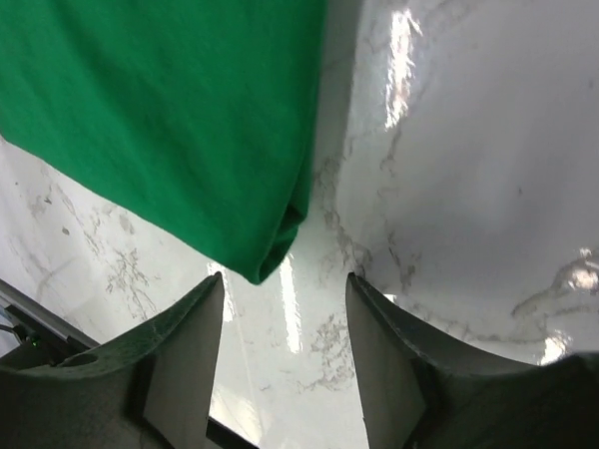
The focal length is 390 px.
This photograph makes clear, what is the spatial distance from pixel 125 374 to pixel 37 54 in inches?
6.15

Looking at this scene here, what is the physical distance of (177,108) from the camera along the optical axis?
5.26 inches

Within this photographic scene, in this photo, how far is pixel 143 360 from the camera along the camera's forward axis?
0.234ft

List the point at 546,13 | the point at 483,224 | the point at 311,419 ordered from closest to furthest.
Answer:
the point at 546,13
the point at 483,224
the point at 311,419

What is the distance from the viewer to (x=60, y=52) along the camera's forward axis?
0.15m

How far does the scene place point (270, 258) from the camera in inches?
5.89

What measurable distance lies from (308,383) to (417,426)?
0.468 ft

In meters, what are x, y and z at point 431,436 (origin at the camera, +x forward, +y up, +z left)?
(0.062, -0.034, -0.021)

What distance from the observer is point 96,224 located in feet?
0.83

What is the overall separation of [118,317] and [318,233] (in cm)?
23.5

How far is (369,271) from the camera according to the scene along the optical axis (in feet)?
0.47

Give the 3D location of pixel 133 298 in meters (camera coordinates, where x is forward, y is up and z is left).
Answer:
(0.277, -0.054, 0.120)

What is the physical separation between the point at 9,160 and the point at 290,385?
0.861 ft

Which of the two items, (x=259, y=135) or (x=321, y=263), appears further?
(x=321, y=263)

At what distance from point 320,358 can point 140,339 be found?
11.7cm

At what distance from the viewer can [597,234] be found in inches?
3.89

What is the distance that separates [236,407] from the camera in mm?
266

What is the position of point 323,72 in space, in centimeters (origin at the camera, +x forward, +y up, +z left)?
(11.8, 4.6, -0.7)

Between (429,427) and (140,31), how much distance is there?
5.50 inches

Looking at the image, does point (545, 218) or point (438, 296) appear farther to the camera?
point (438, 296)

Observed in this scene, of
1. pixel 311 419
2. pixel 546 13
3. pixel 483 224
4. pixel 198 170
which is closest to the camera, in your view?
pixel 546 13

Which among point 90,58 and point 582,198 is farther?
point 90,58

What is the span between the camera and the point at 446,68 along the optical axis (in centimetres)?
10.0
